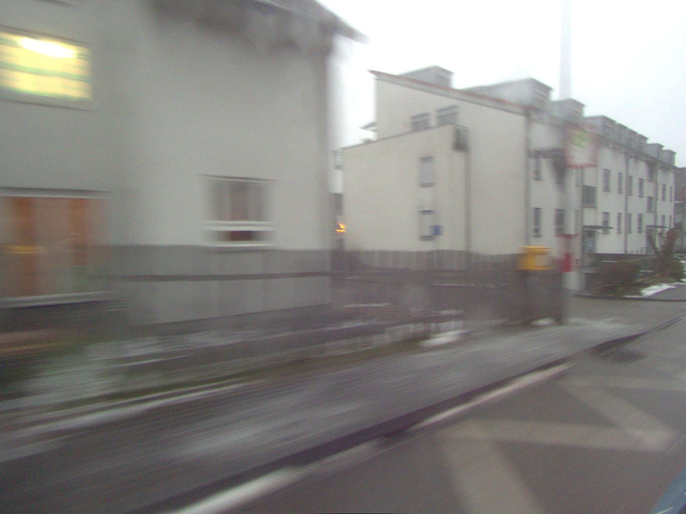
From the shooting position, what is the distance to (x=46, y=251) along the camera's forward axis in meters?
8.55

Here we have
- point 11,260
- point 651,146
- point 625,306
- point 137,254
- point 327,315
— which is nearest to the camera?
point 137,254

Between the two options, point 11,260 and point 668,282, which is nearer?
point 11,260

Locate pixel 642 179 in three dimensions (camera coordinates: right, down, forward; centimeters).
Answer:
(2344, -585, 3228)

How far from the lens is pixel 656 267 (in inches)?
809

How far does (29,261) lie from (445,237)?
17.5m

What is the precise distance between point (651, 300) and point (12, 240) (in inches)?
645

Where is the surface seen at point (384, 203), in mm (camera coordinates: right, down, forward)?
(2482, -3021, 24875)

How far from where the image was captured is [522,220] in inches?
789

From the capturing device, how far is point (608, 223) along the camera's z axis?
27685 millimetres

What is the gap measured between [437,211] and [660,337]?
49.4ft

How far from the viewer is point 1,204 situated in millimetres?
7988

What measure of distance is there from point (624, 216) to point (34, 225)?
33.8m

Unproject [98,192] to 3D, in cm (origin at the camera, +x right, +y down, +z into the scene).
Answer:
(-489, -125, 874)

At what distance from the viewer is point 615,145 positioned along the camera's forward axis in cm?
2796

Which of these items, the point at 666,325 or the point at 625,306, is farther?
the point at 625,306

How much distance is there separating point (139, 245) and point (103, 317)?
2.11 feet

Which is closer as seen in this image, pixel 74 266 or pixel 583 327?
pixel 583 327

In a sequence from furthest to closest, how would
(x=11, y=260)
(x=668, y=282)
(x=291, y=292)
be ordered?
(x=668, y=282), (x=11, y=260), (x=291, y=292)

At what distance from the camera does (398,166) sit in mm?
23881

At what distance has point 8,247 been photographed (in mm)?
8223

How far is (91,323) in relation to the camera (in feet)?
23.0

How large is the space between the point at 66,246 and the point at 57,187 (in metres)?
1.14
